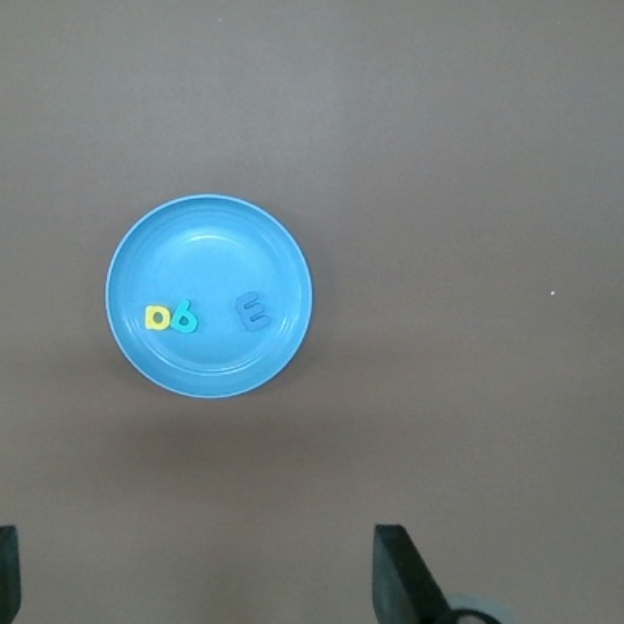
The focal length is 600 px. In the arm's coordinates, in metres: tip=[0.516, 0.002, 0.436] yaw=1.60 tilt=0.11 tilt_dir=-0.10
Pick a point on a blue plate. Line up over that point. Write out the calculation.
Blue plate: pixel (208, 277)
Going straight down, the gripper lands at: (231, 287)
Offset right in the picture ≈ -0.022 m
Offset up in the picture ≈ 0.010 m
Picture right, in the arm's axes = (cos(yaw), sin(yaw)) = (cos(1.60), sin(1.60)) = (-0.029, 1.000)
Picture up, in the arm's axes = (-sin(yaw), cos(yaw)) = (-1.000, -0.029)
Move = offset right × picture right + offset up × picture up = -0.022 × (-0.029, 1.000) + 0.010 × (-1.000, -0.029) = (-0.009, -0.022) m
Target = tip + move = (0.516, 0.002) + (-0.009, -0.022) = (0.507, -0.020) m
Length of the move = √((-0.009)² + (-0.022)²) = 0.024 m
Lined up before the move (within 0.02 m)? 0.024 ≥ 0.02, so no
